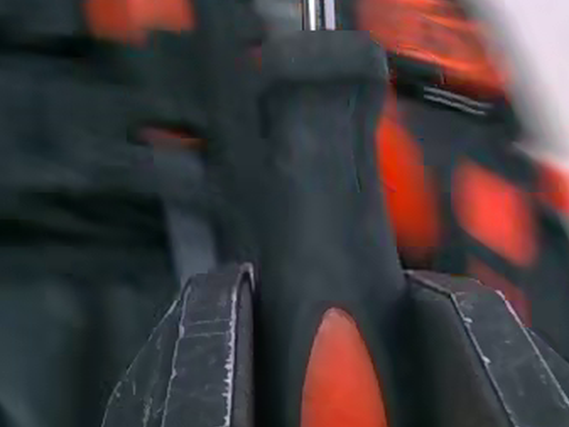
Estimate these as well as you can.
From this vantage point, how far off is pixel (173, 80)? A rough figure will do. Somewhere near 9 in.
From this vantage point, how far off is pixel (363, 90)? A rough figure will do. Somewhere near 4 in.
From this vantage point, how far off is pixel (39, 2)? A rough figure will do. Somewhere near 10 in.
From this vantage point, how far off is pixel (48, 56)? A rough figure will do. Somewhere near 9 in.
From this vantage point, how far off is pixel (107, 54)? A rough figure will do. Somewhere near 9 in.
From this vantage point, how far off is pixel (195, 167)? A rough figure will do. Somewhere near 9 in.
